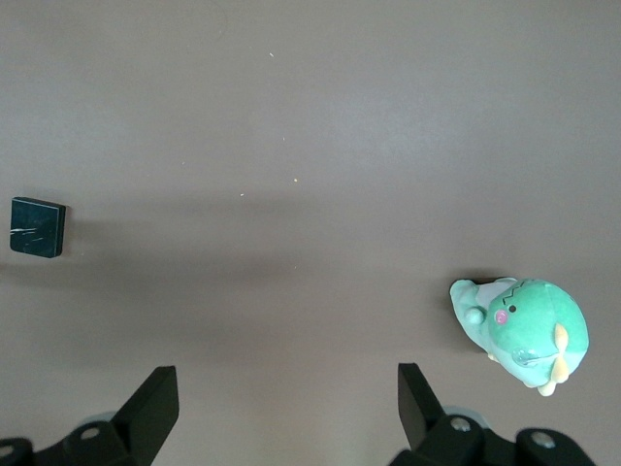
In this photo, of the distant phone located at (x=38, y=227) and the toy located at (x=524, y=331), the one closer to the camera is the toy.
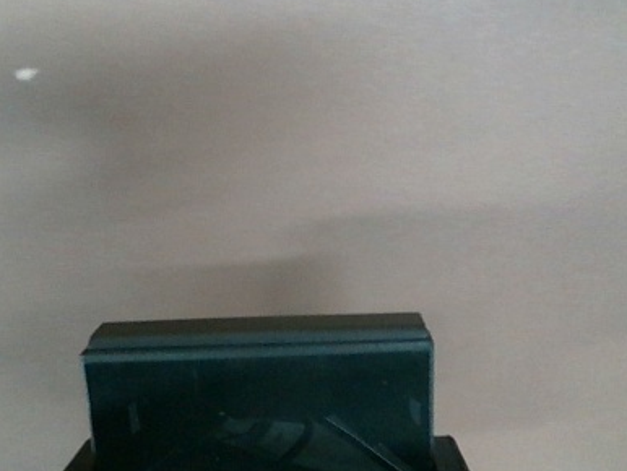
In this photo, of the spot at pixel (x=0, y=137) and the spot at pixel (x=390, y=450), the one closer to the camera is the spot at pixel (x=390, y=450).
